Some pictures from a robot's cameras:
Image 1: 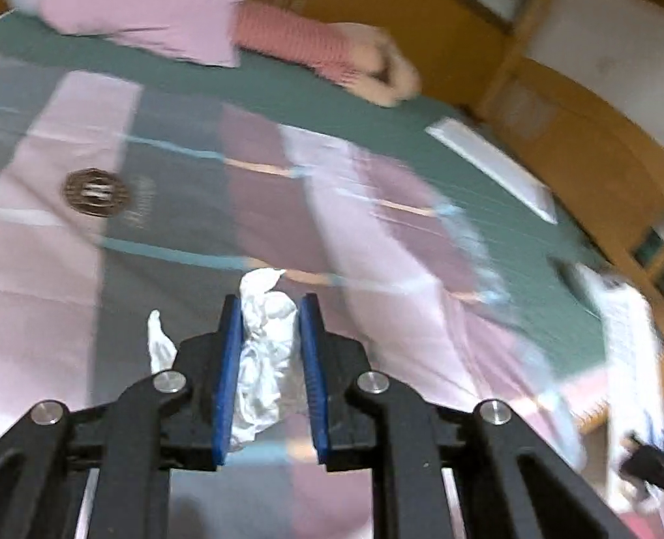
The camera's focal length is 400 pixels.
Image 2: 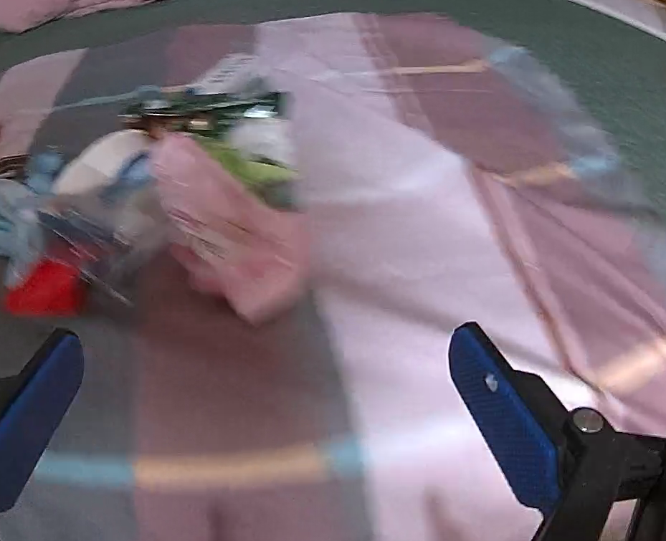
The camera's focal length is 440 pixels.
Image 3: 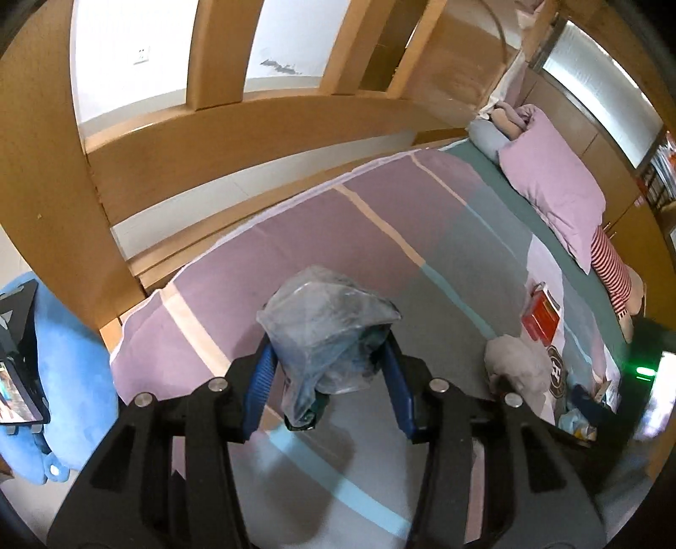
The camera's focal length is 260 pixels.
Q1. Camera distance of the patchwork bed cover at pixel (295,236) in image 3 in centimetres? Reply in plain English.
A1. It's about 23.4 cm away.

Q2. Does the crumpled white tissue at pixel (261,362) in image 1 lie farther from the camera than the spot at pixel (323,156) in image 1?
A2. No

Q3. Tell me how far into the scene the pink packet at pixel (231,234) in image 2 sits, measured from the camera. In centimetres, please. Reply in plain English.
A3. Approximately 26.3 cm.

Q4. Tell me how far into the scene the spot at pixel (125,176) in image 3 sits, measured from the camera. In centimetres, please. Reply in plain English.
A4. It's roughly 13.3 cm from the lens.

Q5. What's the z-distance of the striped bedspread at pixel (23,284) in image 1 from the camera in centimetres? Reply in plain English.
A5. Estimated at 26.0 cm.

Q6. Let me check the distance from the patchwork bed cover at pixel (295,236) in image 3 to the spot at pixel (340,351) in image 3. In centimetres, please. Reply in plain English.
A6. roughly 15.2 cm

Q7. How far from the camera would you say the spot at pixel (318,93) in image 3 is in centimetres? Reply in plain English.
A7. Approximately 23.0 cm.

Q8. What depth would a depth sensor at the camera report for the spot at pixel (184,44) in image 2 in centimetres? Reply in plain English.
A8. Somewhere near 52.3 cm.

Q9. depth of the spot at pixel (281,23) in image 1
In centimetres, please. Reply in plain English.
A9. 98.6 cm from the camera.

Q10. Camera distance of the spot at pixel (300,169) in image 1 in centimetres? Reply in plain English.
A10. The camera is 61.5 cm from the spot at pixel (300,169) in image 1.

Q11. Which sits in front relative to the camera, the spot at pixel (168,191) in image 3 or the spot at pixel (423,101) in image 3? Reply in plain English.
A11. Pretty sure it's the spot at pixel (168,191) in image 3.

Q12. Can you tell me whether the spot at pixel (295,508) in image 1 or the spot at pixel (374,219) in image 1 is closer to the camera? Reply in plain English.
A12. The spot at pixel (295,508) in image 1 is nearer.

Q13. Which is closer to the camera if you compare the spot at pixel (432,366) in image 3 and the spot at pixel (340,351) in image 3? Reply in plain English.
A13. The spot at pixel (340,351) in image 3 is the nearer one.

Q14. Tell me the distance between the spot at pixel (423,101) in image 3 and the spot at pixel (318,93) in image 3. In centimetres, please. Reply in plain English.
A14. Approximately 25.3 cm.

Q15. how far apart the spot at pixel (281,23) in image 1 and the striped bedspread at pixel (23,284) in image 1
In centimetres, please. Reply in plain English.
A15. Looks like 103.1 cm.

